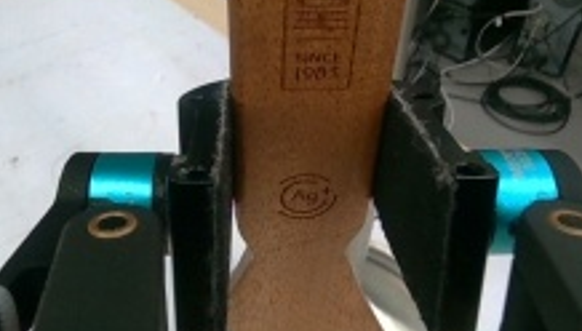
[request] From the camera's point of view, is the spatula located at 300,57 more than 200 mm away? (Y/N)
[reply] N
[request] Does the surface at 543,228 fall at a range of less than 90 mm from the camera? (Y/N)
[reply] Y
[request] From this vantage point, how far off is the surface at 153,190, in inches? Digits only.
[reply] 3.1
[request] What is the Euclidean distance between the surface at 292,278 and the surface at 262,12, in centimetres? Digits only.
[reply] 4.9
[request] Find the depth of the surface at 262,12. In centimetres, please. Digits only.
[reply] 8.1
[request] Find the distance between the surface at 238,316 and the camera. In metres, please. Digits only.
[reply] 0.110
